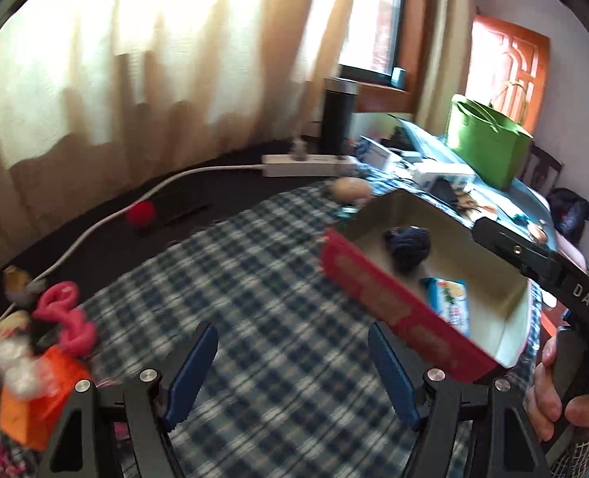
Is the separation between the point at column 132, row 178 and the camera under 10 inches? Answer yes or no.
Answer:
No.
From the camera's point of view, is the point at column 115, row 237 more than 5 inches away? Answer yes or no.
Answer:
Yes.
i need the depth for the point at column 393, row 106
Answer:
37.4 inches.
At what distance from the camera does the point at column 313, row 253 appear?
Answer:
12.0 inches.
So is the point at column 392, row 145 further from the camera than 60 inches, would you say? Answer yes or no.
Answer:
No.
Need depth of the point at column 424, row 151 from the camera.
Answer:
27.5 inches.
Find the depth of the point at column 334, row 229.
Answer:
10.2 inches.
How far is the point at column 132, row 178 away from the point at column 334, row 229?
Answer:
15.5 inches.
